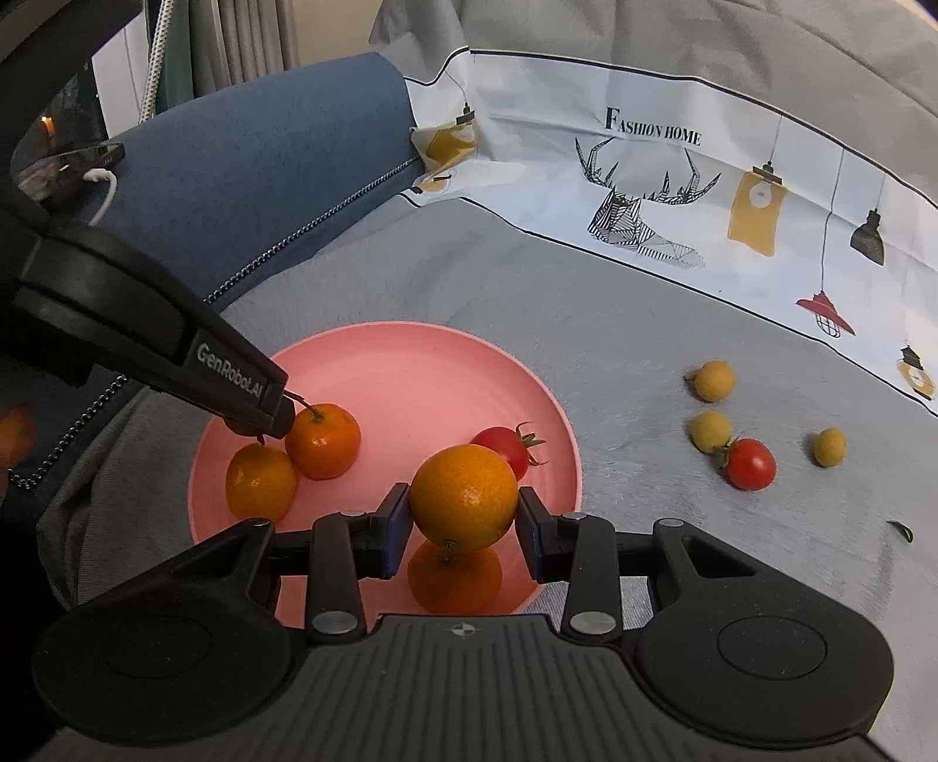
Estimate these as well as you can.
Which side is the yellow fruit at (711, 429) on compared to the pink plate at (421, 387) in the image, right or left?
Right
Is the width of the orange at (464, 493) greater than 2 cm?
Yes
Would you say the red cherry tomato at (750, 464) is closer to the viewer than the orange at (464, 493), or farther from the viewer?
Farther
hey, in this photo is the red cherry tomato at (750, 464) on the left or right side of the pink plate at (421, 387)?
Right
